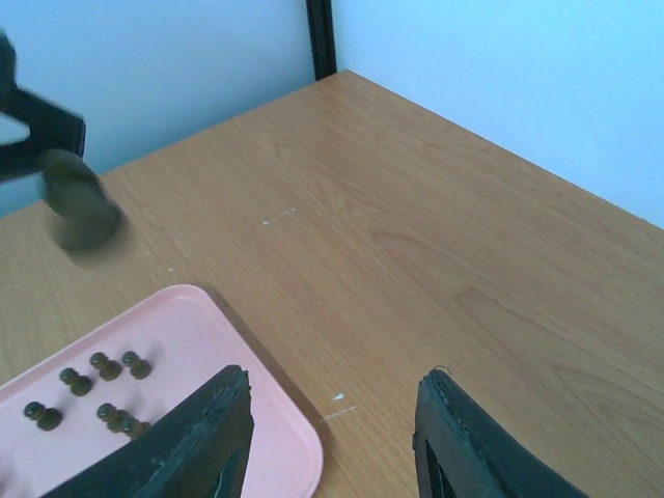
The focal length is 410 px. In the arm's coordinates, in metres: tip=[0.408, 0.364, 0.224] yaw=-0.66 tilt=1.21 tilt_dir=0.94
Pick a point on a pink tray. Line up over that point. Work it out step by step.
Pink tray: at (176, 329)
Spot straight below the gripper: below the picture
Offset right in the picture ~ -0.158 m
Offset up in the picture ~ 0.148 m
Picture right, in the arm's axes = (cos(yaw), sin(yaw)) = (cos(-0.66), sin(-0.66)) = (0.790, -0.613)
Picture up, in the arm's axes = (-sin(yaw), cos(yaw)) = (0.613, 0.790)
Move = offset right * picture right + offset up * picture up = -0.158 * (0.790, -0.613) + 0.148 * (0.613, 0.790) = (-0.034, 0.214) m
Goal = tip + move = (0.408, 0.364) + (-0.034, 0.214) = (0.374, 0.578) m
Length of the move = sqrt((-0.034)**2 + 0.214**2) = 0.217 m
Lined up already (within 0.02 m)? 0.217 >= 0.02, so no
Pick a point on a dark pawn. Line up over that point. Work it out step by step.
Dark pawn: at (47, 417)
Spot straight below the gripper: below the picture
Offset right in the picture ~ -0.232 m
Offset up in the picture ~ 0.069 m
Picture right, in the arm's axes = (cos(yaw), sin(yaw)) = (cos(-0.66), sin(-0.66)) = (0.790, -0.613)
Picture up, in the arm's axes = (-sin(yaw), cos(yaw)) = (0.613, 0.790)
Move = offset right * picture right + offset up * picture up = -0.232 * (0.790, -0.613) + 0.069 * (0.613, 0.790) = (-0.141, 0.197) m
Goal = tip + move = (0.408, 0.364) + (-0.141, 0.197) = (0.267, 0.561) m
Length of the move = sqrt((-0.141)**2 + 0.197**2) = 0.242 m
Lined up already (within 0.02 m)? 0.242 >= 0.02, so no
